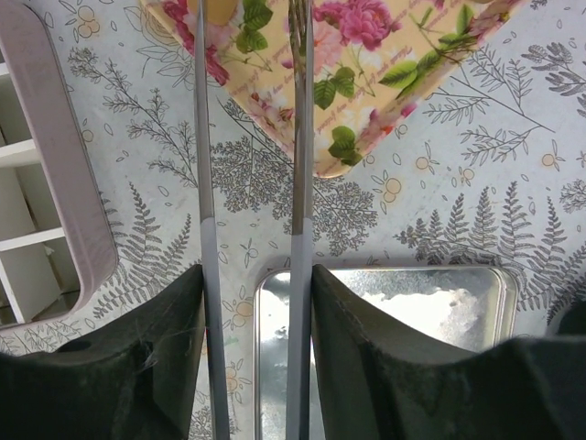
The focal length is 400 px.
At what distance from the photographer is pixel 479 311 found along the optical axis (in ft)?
0.99

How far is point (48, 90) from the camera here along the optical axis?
0.692ft

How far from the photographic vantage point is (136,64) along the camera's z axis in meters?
0.24

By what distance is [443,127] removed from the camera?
0.889ft

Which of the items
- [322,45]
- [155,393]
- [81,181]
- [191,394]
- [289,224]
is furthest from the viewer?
[289,224]

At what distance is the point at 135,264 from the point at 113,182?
5.7 cm

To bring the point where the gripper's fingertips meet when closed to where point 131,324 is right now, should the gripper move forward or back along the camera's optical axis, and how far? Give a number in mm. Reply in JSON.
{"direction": "back", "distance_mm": 62}

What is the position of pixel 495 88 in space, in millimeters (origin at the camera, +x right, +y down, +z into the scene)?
(132, -86, 270)

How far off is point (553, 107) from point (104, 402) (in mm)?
317

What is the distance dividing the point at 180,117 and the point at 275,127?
6.1cm

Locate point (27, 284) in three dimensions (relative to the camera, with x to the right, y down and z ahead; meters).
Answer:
(-0.154, 0.037, 0.216)

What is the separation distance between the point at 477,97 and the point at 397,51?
0.06 m

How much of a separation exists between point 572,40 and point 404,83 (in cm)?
11.4

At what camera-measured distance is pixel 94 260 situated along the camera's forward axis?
0.22 meters

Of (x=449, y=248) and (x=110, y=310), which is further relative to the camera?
(x=449, y=248)

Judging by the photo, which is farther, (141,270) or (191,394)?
(141,270)

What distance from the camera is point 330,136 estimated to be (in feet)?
0.85

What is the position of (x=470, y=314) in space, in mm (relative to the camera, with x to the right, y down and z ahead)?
(129, 70, 301)

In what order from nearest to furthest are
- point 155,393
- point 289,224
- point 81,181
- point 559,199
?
point 155,393 → point 81,181 → point 289,224 → point 559,199

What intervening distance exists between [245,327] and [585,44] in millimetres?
293

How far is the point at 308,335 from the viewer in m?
0.13

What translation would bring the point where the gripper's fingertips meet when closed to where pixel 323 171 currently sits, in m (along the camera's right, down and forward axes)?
(0.032, -0.050, 0.103)

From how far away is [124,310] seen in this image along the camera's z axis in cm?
26.7

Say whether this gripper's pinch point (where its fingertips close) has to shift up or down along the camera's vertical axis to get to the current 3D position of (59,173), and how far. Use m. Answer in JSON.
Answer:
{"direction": "up", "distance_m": 0.045}

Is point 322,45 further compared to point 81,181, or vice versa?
point 322,45

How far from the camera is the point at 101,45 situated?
9.16 inches

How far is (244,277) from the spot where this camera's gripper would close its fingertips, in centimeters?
12.8
